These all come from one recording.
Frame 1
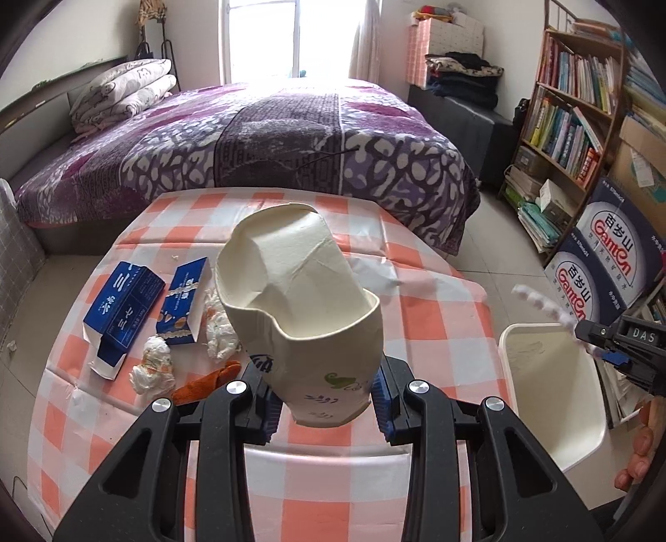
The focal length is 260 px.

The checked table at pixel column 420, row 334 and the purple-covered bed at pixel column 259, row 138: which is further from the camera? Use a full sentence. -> Of the checked table at pixel column 420, row 334 and the purple-covered bed at pixel column 259, row 138, the one farther from the camera is the purple-covered bed.
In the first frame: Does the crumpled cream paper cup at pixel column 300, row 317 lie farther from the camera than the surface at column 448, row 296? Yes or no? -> No
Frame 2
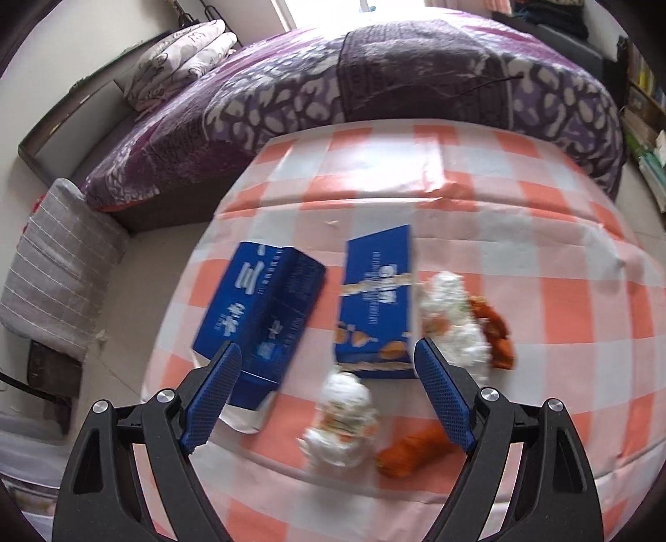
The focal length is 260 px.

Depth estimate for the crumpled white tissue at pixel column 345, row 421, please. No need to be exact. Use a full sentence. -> The crumpled white tissue at pixel column 345, row 421 appears at a camera distance of 132 mm.
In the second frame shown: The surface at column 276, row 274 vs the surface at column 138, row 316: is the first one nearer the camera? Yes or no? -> Yes
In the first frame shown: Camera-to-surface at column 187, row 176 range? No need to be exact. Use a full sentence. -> The surface at column 187, row 176 has a depth from the camera of 465 mm.
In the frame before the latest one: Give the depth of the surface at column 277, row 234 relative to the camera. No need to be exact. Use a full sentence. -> The distance between the lens and the surface at column 277, row 234 is 81 mm.
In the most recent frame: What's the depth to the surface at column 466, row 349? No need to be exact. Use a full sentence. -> The surface at column 466, row 349 has a depth from the camera of 132 mm.
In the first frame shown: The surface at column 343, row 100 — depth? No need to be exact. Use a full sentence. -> The surface at column 343, row 100 is at a depth of 699 mm.
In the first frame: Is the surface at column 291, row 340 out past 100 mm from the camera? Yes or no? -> No
